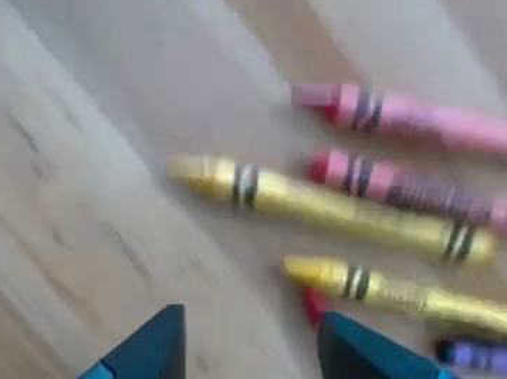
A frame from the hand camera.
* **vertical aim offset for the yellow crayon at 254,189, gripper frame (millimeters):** up 27
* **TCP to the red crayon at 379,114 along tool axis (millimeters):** 32
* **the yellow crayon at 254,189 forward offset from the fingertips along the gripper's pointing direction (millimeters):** 27
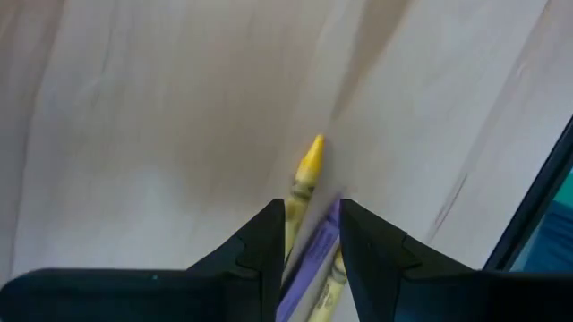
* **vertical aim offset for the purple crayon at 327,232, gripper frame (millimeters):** down 13
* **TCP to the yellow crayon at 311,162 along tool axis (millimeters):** 6
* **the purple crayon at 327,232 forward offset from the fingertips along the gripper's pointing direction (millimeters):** 7
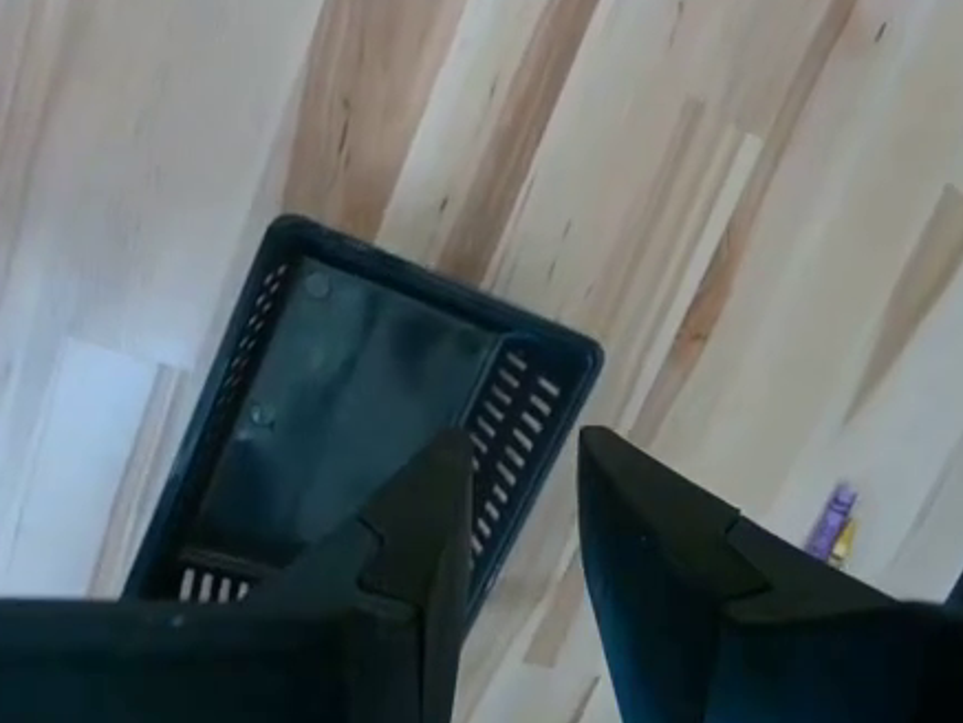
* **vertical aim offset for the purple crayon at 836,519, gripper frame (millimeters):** down 145
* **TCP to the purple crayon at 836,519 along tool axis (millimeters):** 199
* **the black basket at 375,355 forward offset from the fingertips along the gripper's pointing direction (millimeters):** 153
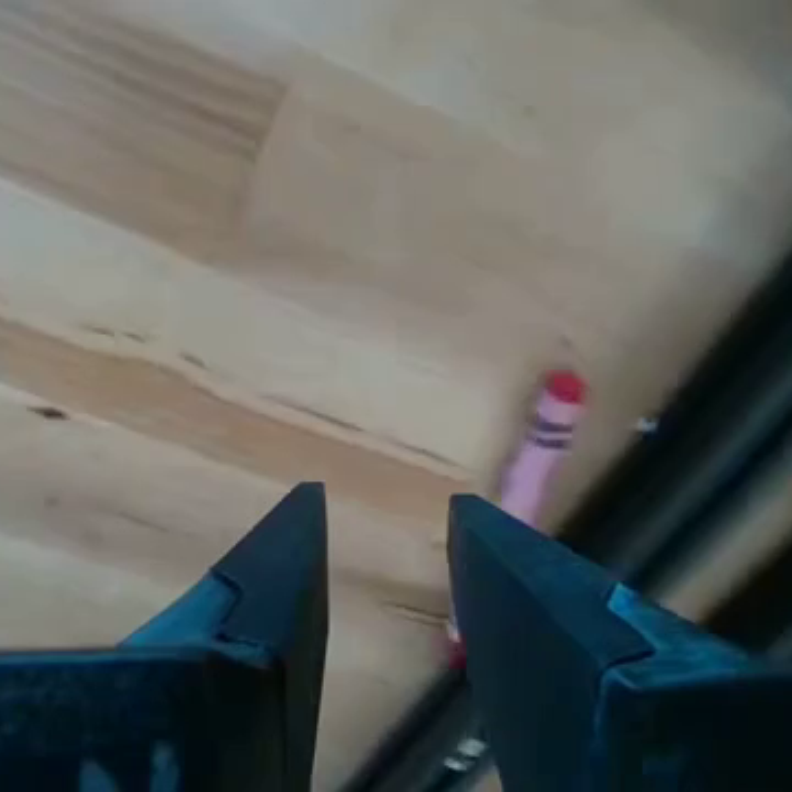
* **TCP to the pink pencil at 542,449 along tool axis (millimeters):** 45
